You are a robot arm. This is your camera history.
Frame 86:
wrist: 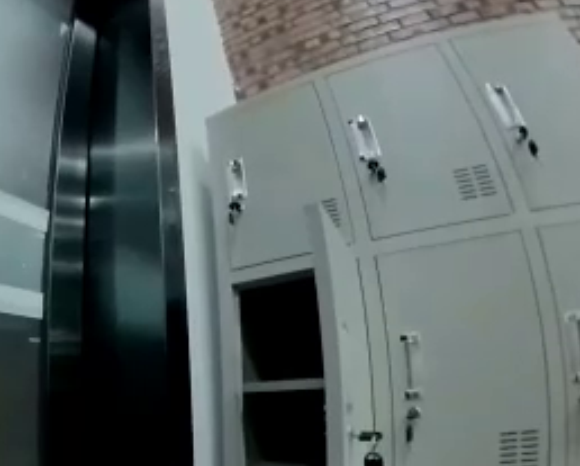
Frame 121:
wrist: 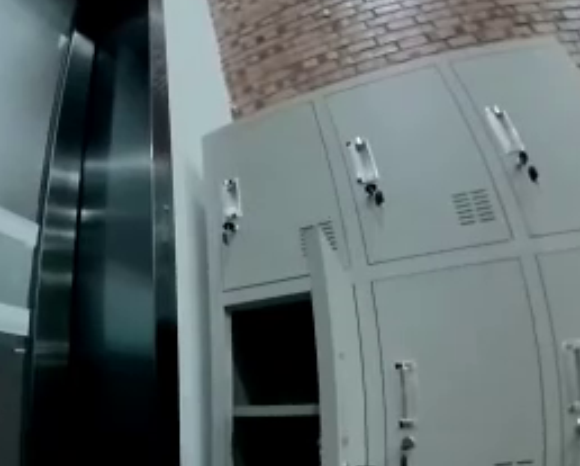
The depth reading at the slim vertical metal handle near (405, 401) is 53.8 cm.
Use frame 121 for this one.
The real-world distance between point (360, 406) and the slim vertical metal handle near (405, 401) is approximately 8.3 cm.
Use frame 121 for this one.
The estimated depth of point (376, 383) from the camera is 56.1 cm.
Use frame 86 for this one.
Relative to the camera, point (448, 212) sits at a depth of 65.1 cm.
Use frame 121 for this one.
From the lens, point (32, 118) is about 62.5 cm away.
